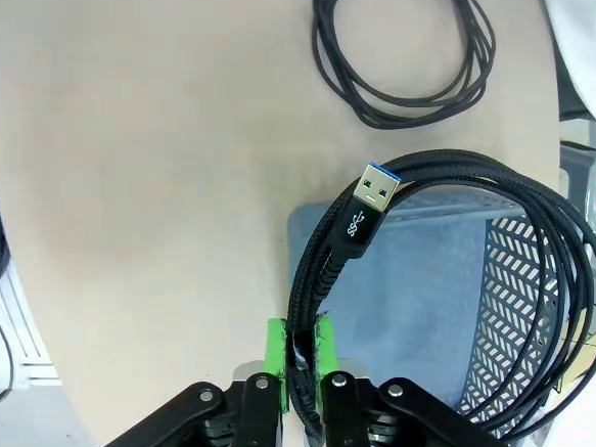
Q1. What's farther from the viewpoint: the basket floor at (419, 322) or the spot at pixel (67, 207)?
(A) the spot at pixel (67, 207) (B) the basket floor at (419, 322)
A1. B

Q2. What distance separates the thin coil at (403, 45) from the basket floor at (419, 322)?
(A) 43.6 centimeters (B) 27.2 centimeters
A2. B

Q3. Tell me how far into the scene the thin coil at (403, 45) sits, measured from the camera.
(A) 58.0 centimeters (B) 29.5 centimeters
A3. B

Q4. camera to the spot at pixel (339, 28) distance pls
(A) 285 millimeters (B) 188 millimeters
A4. A

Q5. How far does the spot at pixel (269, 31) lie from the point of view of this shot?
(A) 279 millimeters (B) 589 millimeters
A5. A

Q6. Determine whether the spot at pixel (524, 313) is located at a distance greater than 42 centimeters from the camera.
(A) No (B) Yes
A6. A

